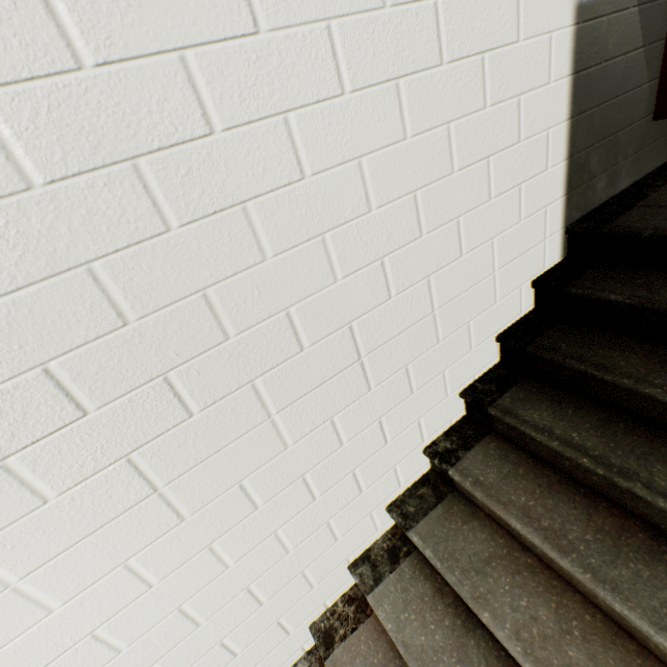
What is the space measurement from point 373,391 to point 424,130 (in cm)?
98

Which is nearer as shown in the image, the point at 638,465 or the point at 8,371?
the point at 8,371

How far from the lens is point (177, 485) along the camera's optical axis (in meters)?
1.06

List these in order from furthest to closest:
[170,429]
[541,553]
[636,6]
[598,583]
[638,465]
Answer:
[636,6], [541,553], [638,465], [598,583], [170,429]

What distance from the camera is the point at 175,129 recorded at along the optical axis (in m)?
0.78

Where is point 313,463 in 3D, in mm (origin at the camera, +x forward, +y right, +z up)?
(1337, -81, -520)

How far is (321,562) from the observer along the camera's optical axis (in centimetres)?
156

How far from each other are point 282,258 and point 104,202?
17.7 inches

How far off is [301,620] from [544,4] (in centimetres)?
280

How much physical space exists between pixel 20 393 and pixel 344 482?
1163mm

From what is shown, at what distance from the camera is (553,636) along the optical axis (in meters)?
1.14

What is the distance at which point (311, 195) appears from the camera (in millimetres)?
995

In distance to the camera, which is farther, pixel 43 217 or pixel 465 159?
pixel 465 159

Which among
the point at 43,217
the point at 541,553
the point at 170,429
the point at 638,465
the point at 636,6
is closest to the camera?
the point at 43,217

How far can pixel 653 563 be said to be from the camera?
1.09 metres

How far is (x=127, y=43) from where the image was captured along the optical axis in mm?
693

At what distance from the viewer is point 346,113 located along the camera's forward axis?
975 millimetres

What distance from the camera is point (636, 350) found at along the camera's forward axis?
1.40 meters

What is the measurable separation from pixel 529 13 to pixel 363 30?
0.76 metres

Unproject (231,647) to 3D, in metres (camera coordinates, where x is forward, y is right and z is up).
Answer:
(1.42, -0.43, -1.34)

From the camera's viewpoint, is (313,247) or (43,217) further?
(313,247)

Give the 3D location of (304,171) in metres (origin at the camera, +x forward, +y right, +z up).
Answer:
(0.96, -0.08, 0.47)

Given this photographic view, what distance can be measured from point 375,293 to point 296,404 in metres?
0.50
